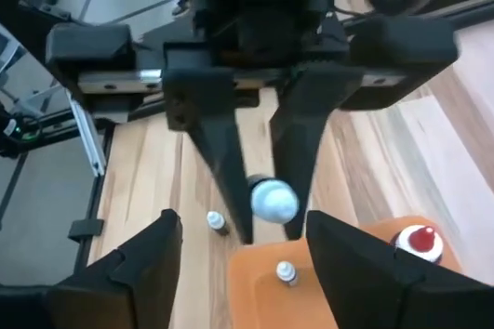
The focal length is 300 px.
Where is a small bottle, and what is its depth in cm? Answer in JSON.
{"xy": [216, 219], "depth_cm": 35.6}
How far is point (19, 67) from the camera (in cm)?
224.6
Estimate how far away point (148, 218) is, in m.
0.434
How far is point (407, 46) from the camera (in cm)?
13.3
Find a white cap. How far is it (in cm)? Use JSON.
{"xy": [273, 199], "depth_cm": 12.2}
